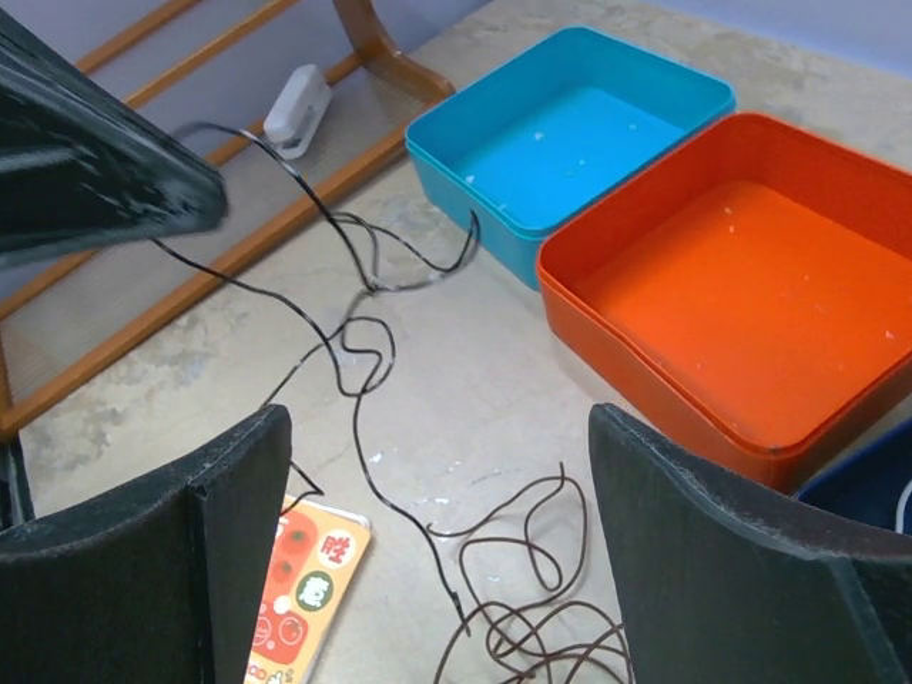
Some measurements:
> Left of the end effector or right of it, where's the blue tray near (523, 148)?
right
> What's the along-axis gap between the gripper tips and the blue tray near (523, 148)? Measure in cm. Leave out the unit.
38.3
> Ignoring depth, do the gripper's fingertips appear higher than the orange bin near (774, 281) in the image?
no
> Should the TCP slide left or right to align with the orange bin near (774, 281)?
right
